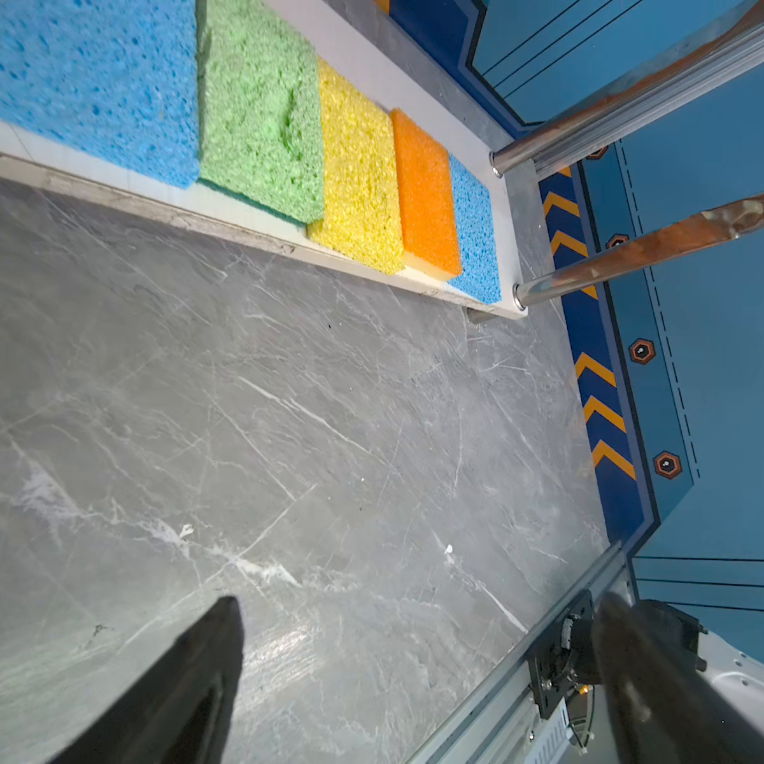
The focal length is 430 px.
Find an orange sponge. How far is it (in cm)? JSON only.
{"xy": [426, 192], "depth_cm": 34.6}
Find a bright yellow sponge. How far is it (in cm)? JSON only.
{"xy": [358, 226], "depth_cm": 27.9}
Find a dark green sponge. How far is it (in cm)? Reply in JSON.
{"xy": [260, 109], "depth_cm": 23.3}
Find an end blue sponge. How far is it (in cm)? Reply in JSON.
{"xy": [82, 67], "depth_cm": 17.3}
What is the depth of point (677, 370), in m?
0.769
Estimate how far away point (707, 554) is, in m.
0.737
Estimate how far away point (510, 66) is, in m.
0.685
